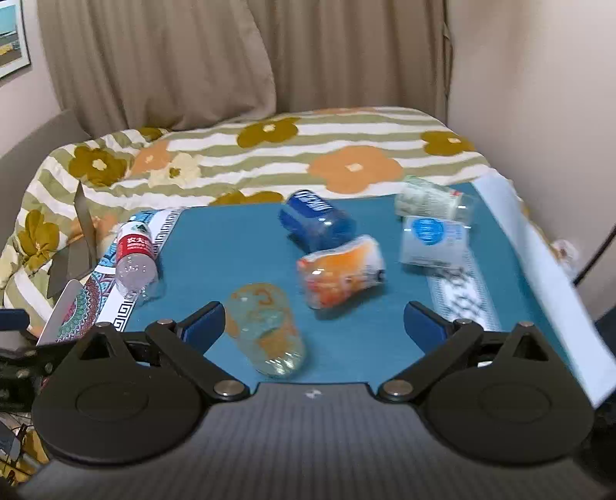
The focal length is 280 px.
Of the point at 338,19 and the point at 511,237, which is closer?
the point at 511,237

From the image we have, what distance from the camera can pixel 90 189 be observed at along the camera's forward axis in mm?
929

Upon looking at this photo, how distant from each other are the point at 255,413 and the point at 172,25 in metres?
1.586

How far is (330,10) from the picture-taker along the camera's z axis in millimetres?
1052

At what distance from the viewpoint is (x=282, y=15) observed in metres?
1.061

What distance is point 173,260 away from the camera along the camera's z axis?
0.397 meters

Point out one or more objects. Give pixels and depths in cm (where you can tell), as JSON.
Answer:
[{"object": "transparent orange-printed plastic cup", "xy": [266, 327]}, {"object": "orange-wrapped pouch bottle", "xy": [341, 271], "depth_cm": 28.4}]

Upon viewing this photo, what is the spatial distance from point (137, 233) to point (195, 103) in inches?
48.85

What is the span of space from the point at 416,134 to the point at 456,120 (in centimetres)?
40.9

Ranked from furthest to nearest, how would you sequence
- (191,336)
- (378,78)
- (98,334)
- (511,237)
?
(378,78) > (511,237) > (191,336) > (98,334)

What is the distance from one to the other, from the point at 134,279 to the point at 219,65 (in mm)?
1242

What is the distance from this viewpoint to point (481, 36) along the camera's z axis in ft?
2.605

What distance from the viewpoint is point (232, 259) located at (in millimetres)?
388

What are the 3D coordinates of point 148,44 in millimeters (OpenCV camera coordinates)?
(-854, -1004, 1065)

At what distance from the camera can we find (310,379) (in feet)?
0.842

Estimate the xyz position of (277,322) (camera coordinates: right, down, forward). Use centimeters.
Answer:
(-2.9, 7.0, 22.6)

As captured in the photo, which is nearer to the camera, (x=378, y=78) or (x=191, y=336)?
(x=191, y=336)

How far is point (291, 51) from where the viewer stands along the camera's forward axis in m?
1.201
